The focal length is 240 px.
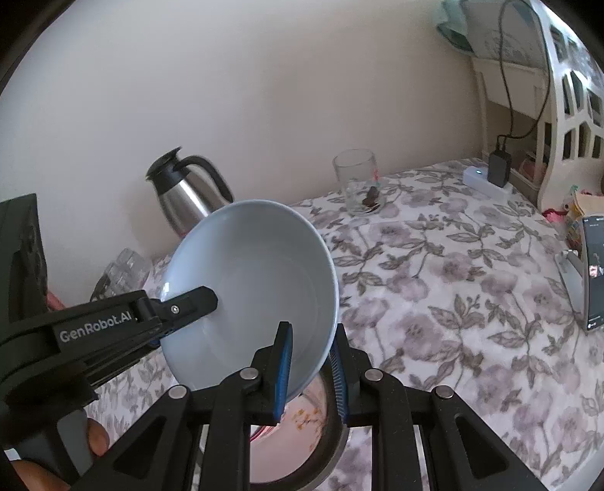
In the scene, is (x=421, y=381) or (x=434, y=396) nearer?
(x=434, y=396)

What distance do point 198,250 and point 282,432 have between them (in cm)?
21.7

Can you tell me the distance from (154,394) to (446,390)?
487mm

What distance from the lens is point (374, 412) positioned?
5.7 centimetres

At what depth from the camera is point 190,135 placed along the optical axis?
492mm

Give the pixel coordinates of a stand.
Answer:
[593,273]

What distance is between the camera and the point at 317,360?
0.095m

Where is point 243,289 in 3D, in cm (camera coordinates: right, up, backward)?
(-3.9, -2.9, -15.2)

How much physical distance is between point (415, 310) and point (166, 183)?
1.608 feet

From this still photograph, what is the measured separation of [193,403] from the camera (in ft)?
0.197

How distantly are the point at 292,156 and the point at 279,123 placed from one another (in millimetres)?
91

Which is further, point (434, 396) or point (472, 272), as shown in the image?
point (472, 272)

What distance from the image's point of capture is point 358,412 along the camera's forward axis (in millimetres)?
57

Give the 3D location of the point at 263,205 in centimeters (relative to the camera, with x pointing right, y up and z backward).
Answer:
(-2.2, 2.3, -13.4)

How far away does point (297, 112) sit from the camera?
47.9 cm

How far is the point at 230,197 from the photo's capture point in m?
0.457

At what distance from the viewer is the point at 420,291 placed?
30.1 cm

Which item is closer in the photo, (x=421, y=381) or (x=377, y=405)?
(x=377, y=405)

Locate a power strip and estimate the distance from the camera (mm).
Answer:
[483, 182], 369 mm
